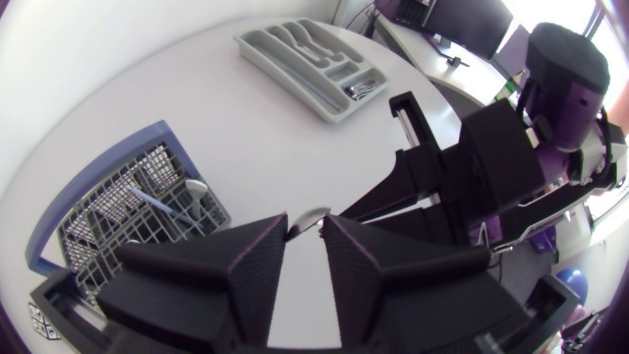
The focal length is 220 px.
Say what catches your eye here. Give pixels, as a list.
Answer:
- grey drawer tray (257, 49)
- basket (99, 216)

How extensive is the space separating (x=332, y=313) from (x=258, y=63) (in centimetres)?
54.7

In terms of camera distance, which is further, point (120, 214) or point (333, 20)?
point (333, 20)

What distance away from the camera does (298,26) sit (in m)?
0.595

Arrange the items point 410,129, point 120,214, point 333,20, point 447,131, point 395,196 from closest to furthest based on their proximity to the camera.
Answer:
point 395,196 → point 410,129 → point 120,214 → point 447,131 → point 333,20

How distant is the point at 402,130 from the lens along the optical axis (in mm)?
526

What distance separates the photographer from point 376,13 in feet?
3.517

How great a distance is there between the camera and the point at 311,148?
432 millimetres

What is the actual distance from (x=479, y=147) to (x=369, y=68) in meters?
0.571

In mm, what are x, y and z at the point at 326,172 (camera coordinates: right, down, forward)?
(40, 23, 411)

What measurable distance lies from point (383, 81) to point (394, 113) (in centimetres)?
48.7

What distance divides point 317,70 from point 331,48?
0.198 metres

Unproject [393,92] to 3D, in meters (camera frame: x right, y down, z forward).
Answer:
(0.262, -0.200, 0.605)

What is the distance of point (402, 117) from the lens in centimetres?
15.8

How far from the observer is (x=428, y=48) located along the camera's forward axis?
3.135ft

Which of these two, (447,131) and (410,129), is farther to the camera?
(447,131)

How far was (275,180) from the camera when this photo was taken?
1.247 ft

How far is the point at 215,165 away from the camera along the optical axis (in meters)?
0.369
